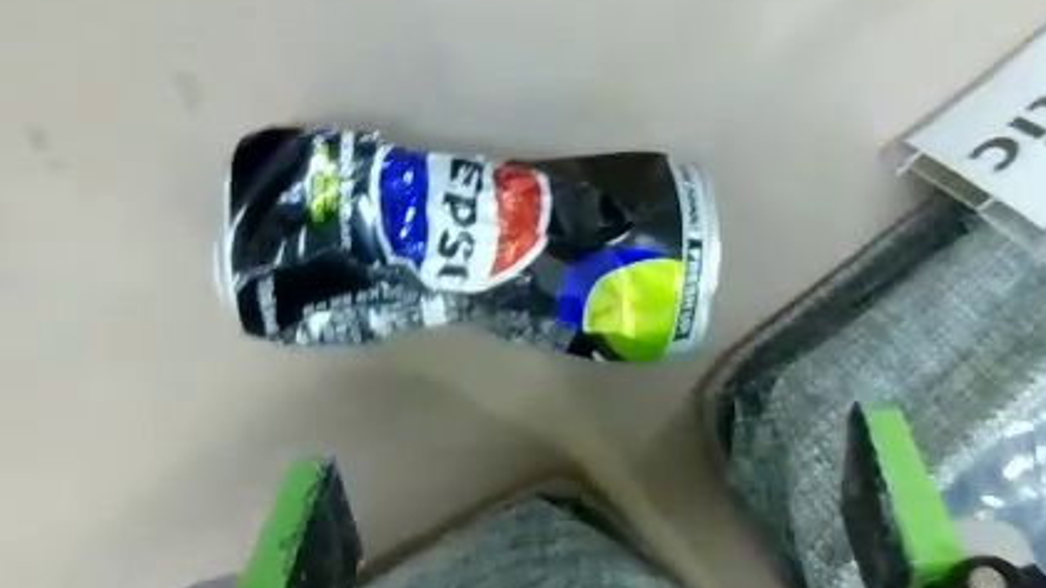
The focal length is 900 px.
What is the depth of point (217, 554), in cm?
29.9
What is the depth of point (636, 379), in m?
0.275
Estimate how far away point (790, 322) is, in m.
0.262
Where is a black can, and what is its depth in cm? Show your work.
Pixel: (471, 247)
Edge pixels: (223, 231), (718, 257)
Size in pixels = sqrt((718 - 223)^2 + (257 - 231)^2) = 496 px
True size ≈ 12.5 cm
Depth = focal length * true size / size in pixels = 900 * 12.5 / 496 = 22.7 cm
